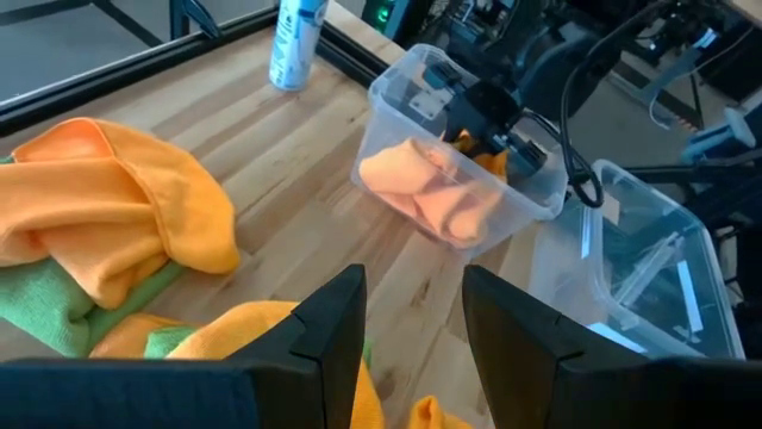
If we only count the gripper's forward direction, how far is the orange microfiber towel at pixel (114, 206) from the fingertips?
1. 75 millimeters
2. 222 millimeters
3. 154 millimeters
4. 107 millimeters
2
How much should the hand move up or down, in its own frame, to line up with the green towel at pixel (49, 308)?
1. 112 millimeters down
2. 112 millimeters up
1
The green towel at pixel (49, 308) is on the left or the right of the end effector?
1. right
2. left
2
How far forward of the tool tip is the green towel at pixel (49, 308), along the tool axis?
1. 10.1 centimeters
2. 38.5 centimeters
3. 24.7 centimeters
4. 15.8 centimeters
4
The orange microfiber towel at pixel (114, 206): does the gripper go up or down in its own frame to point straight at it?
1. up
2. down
2
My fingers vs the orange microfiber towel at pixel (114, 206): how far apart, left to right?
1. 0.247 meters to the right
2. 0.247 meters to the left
2
